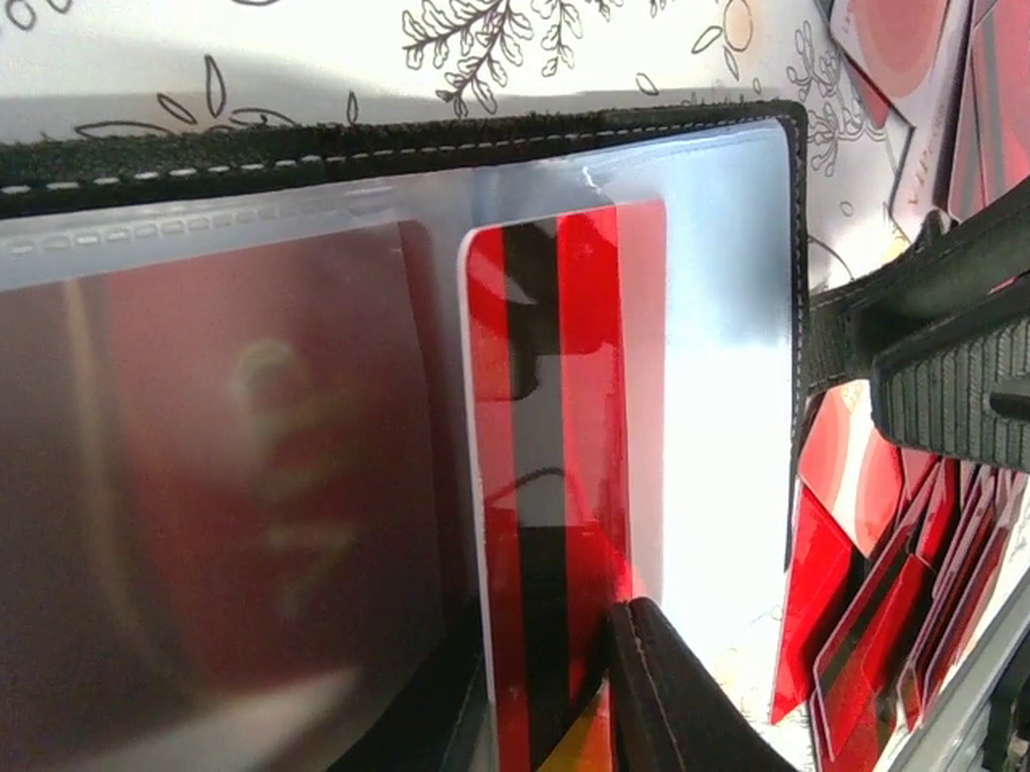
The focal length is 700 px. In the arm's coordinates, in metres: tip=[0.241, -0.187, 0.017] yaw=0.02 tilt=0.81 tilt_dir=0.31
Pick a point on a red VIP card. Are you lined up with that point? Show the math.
Red VIP card: at (546, 293)
Going straight down, the gripper lands at: (565, 635)
Offset right in the image ≈ -0.004 m
Offset up in the image ≈ 0.047 m
Image right, in the arm's axes = (cos(yaw), sin(yaw)) = (cos(0.02), sin(0.02)) = (1.000, 0.020)
Image up, in the arm's axes = (-sin(yaw), cos(yaw)) = (-0.020, 1.000)
Move = offset right × image right + offset up × image up = -0.004 × (1.000, 0.020) + 0.047 × (-0.020, 1.000) = (-0.005, 0.047) m
Goal = tip + move = (0.241, -0.187) + (-0.005, 0.047) = (0.236, -0.140) m
Length of the move = √((-0.005)² + 0.047²) = 0.047 m
Lined up (within 0.02 m)? 0.047 ≥ 0.02, so no
